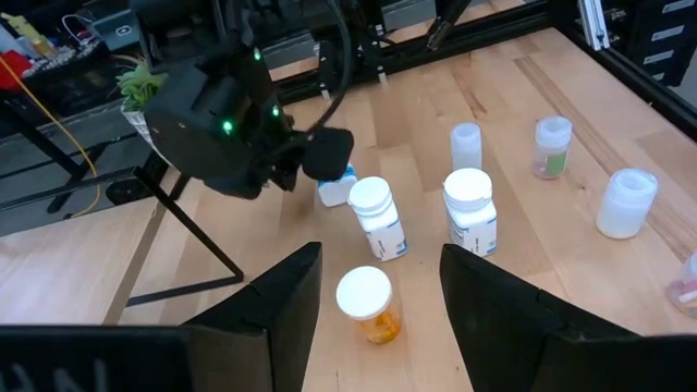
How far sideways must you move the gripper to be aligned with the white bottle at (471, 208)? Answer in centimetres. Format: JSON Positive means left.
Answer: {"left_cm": -9.1}
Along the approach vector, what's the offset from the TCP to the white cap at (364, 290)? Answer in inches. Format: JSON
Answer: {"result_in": 5.8}
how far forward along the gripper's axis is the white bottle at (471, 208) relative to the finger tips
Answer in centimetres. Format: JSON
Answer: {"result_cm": 18.5}
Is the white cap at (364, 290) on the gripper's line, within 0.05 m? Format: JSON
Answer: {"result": false}
